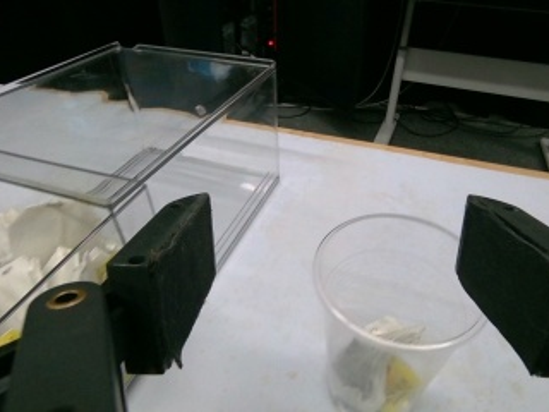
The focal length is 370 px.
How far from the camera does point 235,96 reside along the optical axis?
24.1 cm

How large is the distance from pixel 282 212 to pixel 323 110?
1748 mm

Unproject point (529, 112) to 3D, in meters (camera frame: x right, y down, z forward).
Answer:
(1.266, -0.465, 1.743)

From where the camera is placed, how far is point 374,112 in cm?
194.9

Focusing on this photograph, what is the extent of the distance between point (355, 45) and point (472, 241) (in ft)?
5.022

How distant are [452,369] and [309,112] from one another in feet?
6.095

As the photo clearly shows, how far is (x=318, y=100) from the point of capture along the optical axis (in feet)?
6.400

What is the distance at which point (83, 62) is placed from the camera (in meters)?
0.309

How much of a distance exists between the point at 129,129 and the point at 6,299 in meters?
0.231

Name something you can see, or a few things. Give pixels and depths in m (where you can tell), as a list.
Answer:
- box wall (115,129): 0.358 m
- small packet (364,366): 0.149 m
- upright clear cup (397,316)

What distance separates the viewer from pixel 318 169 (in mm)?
373

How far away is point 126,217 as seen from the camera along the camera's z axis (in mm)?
169

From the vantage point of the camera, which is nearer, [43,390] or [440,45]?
[43,390]

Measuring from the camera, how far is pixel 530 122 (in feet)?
5.776

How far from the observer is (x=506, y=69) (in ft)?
4.775

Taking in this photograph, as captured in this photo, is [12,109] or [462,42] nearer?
[12,109]

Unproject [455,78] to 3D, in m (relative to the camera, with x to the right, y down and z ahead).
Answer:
(0.794, -0.561, 1.568)

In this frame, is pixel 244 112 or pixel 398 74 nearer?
pixel 244 112
